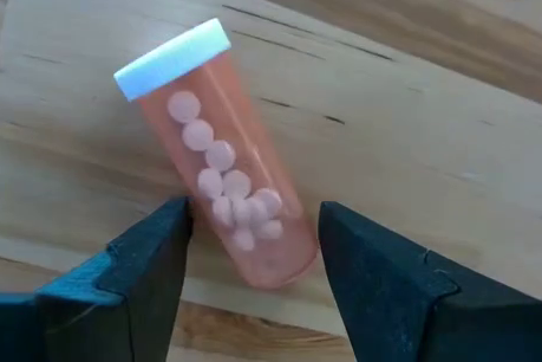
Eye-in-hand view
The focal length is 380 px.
Prompt: Work out how much the end effector should move sideways and vertically to point at the orange-pink medicine bottle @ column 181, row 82. Measure in centimetres. Round it.
Response: 2 cm to the left and 4 cm up should do it.

